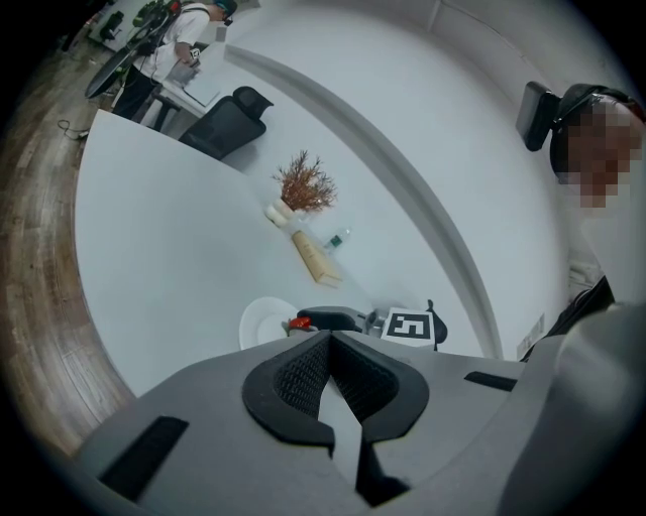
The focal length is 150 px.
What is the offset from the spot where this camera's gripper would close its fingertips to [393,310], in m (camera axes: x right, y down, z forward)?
(0.088, 0.023, 0.092)

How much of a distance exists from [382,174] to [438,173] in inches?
13.88

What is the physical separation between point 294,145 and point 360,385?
1237 mm

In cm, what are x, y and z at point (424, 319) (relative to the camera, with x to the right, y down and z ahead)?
(12.4, 7.8, 16.4)

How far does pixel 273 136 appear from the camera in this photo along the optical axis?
917 mm

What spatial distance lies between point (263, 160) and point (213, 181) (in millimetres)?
812

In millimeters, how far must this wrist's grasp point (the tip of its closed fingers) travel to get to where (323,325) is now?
146

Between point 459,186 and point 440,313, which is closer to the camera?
point 459,186

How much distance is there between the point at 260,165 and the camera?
96.3cm

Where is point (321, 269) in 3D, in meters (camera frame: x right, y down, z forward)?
(-0.014, 0.037, 0.481)

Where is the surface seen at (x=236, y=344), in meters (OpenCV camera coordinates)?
(-0.100, 0.097, 0.144)

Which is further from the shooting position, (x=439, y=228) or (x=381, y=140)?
(x=439, y=228)

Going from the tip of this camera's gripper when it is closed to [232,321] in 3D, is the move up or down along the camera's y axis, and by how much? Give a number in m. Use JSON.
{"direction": "down", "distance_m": 0.024}

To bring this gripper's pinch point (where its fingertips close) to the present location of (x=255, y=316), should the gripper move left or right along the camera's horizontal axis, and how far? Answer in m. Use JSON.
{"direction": "left", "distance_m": 0.102}

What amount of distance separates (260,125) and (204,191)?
0.916m

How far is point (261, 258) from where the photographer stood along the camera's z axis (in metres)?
0.316

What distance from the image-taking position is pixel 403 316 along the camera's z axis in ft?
0.602

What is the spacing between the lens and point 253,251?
305 millimetres

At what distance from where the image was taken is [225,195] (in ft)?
1.154

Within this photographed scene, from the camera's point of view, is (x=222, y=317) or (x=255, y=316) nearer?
(x=222, y=317)

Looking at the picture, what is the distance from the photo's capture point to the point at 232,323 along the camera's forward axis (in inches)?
6.28

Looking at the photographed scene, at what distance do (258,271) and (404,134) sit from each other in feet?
3.444

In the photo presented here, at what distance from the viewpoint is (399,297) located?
1017 mm

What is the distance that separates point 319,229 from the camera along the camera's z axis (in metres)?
1.004

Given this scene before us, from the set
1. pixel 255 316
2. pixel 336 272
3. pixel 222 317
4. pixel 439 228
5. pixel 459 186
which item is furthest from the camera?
pixel 439 228

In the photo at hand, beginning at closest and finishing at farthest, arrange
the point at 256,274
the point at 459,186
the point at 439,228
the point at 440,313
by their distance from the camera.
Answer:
the point at 256,274 → the point at 459,186 → the point at 439,228 → the point at 440,313

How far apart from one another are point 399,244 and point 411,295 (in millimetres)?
390
